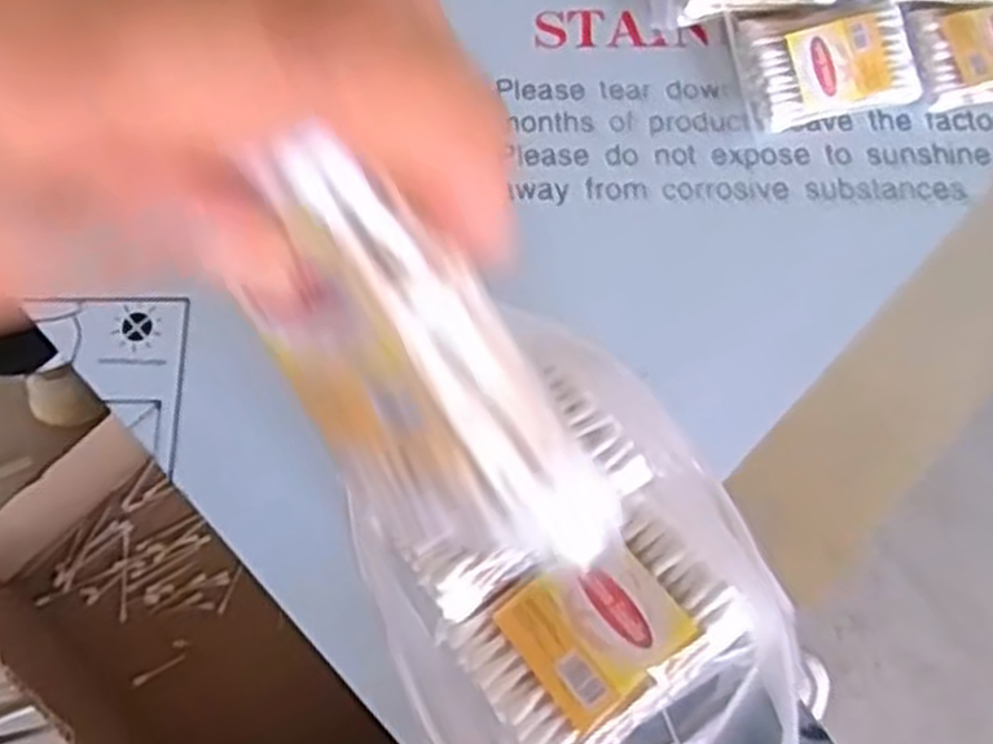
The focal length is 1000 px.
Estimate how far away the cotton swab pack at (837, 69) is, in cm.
48.5
